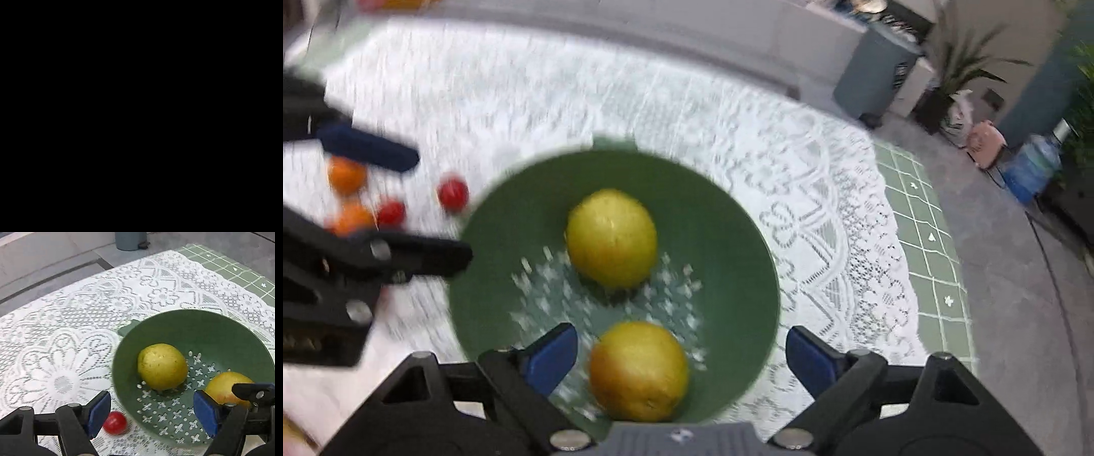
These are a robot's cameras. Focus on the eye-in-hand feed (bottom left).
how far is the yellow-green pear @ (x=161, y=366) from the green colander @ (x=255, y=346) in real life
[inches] Around 5 inches.
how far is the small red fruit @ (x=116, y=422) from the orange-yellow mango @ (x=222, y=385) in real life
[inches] Around 5 inches.
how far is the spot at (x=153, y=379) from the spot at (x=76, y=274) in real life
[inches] Around 52 inches.
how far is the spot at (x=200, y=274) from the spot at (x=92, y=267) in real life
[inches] Around 43 inches.
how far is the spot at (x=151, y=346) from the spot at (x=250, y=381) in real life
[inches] Around 5 inches.
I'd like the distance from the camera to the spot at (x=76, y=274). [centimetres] It's 141 centimetres away.
